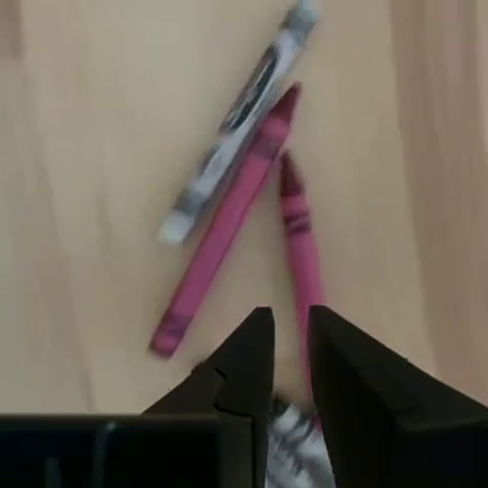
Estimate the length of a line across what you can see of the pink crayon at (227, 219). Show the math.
Physical span ≈ 9.2 cm
Opposite edges: (158, 354), (298, 85)
Span in the image = √((298 - 158)² + (354 - 85)²) = 303 px
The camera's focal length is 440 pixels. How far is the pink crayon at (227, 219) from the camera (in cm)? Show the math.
Depth = focal length × physical span / span in the image = 440 × 9.2 / 303 = 13.4 cm
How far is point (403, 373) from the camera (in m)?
0.07
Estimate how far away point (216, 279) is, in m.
0.14
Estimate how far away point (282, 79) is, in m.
0.13
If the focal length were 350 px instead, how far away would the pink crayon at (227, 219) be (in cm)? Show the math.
Depth = focal length × physical span / span in the image = 350 × 9.2 / 303 = 10.6 cm
